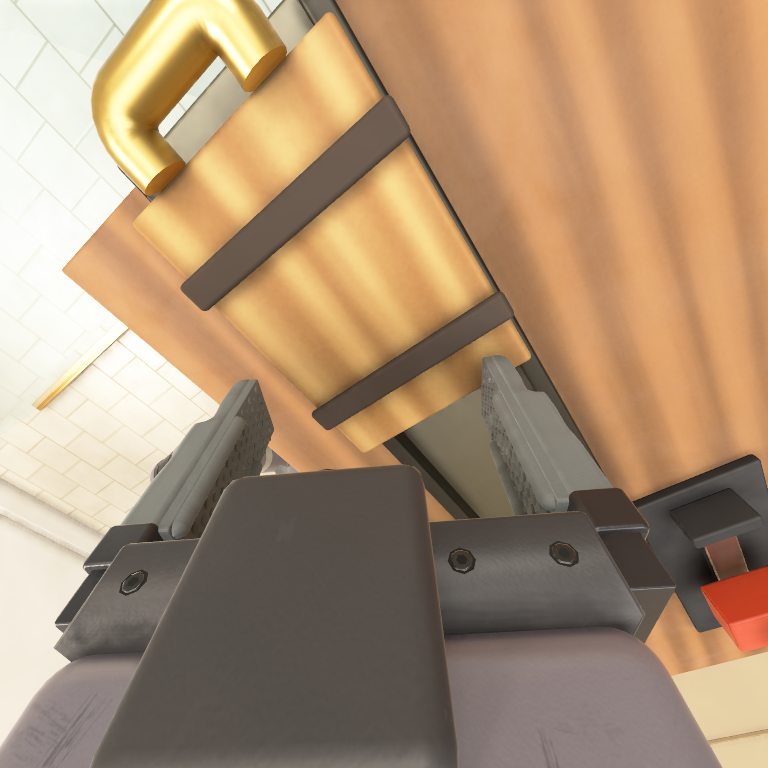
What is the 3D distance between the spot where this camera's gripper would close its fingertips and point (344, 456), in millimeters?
111

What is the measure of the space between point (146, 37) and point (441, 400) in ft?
0.475

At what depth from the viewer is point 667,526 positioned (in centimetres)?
28.7

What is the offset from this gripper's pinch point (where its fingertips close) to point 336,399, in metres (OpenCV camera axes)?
(-0.015, 0.002, -0.004)

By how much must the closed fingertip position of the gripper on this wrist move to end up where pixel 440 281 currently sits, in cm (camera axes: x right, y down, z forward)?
(2.6, -4.3, -2.6)

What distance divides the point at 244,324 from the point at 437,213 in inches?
3.25

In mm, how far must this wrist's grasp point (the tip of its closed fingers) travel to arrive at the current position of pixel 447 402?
34

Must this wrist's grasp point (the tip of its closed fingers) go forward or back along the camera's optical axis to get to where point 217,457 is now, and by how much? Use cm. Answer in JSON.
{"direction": "back", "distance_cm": 4.6}

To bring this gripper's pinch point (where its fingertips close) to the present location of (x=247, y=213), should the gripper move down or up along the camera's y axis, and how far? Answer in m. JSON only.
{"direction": "up", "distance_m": 0.062}

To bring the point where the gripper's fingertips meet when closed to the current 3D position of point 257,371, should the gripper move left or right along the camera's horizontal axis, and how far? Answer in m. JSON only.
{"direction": "left", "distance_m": 0.072}

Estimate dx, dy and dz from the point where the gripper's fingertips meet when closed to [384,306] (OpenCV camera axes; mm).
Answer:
(5, -34, -21)

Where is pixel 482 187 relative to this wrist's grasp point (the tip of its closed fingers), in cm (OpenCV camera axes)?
(5.2, -9.8, 1.1)

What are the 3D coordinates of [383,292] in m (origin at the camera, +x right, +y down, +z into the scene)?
(0.000, -0.034, 0.134)

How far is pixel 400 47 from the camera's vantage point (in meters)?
0.144

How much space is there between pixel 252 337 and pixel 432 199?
0.084 metres

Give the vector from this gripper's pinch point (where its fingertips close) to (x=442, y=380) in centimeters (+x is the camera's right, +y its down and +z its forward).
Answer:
(3.0, -0.6, -0.4)

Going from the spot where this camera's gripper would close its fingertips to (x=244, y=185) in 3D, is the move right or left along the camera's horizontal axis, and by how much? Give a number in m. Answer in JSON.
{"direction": "left", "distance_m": 0.040}

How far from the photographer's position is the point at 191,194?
11.7cm

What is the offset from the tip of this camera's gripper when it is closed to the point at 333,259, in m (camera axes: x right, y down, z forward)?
(-0.013, -0.049, -0.030)

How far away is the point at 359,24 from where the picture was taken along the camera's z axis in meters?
0.140
